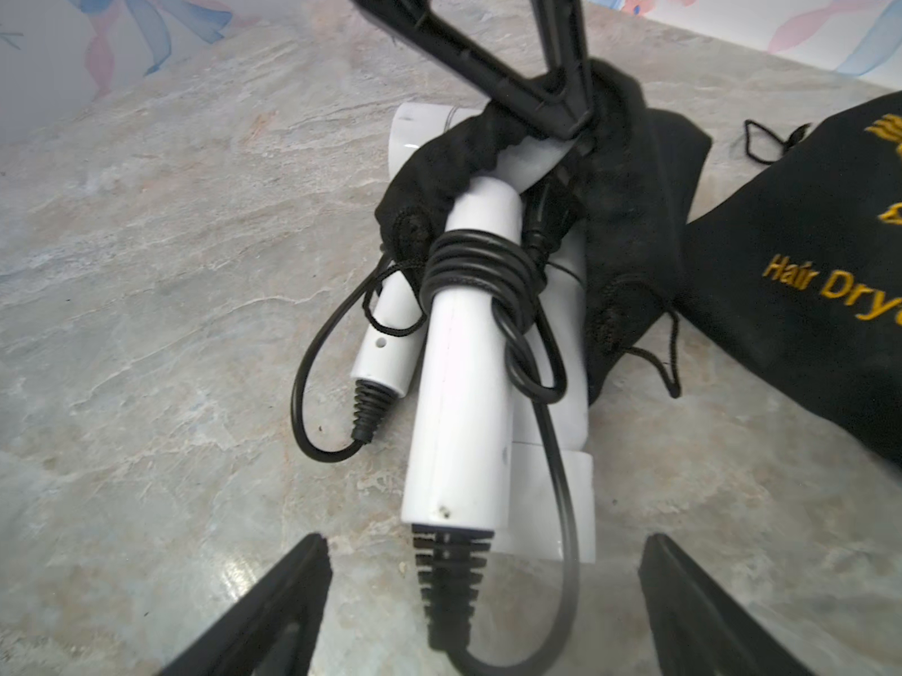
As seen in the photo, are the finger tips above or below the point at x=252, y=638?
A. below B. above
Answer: B. above
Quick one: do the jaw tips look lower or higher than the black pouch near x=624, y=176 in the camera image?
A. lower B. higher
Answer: A. lower
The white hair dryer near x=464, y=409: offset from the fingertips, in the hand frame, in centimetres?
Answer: Left by 0.9 cm, up by 1.5 cm and forward by 3.7 cm.
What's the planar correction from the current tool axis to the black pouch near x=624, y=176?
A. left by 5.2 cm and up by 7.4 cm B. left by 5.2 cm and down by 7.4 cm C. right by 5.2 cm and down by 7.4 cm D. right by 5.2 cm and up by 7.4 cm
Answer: D. right by 5.2 cm and up by 7.4 cm
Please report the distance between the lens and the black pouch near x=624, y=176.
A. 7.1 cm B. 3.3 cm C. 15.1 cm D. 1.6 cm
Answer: C. 15.1 cm
